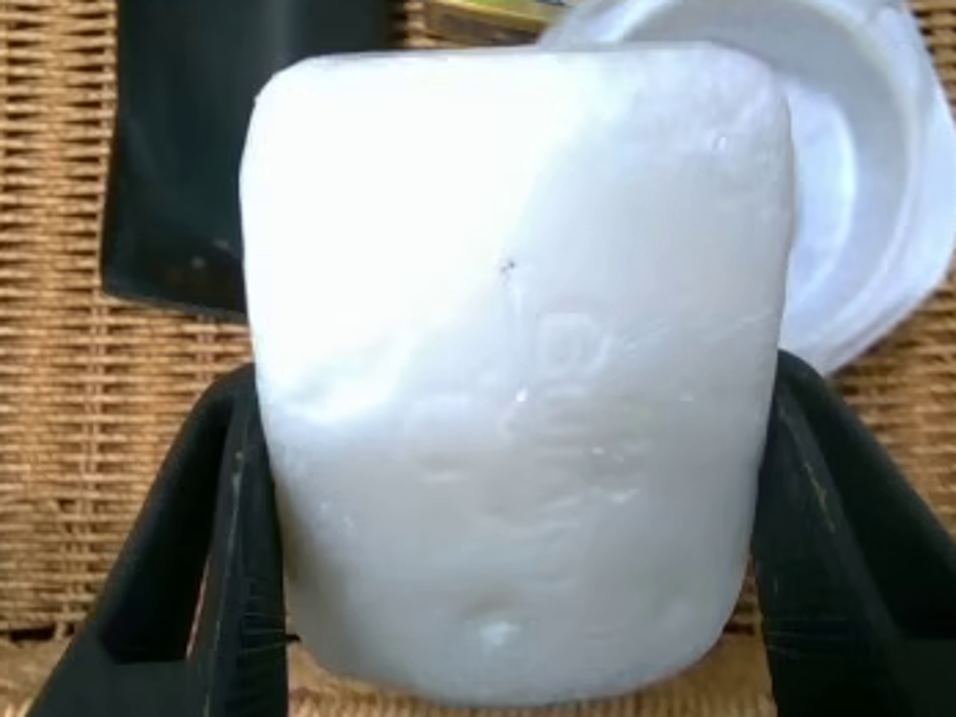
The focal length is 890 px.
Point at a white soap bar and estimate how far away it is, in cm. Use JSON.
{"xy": [517, 207], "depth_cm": 9.1}
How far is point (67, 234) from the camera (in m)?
0.242
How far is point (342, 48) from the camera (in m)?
0.220
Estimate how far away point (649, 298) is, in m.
0.095
